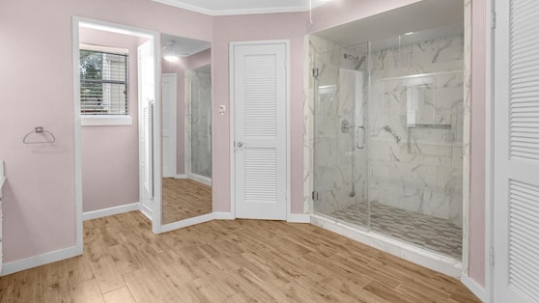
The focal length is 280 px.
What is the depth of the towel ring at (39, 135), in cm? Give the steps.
Edge pixels: (22, 138), (55, 138)
Physical size ≈ 28.8 cm
Apparent size = 55 - 22 = 33 px
Distance from the camera = focal length × physical size / apparent size = 280 × 28.8 / 33 = 244.4 cm
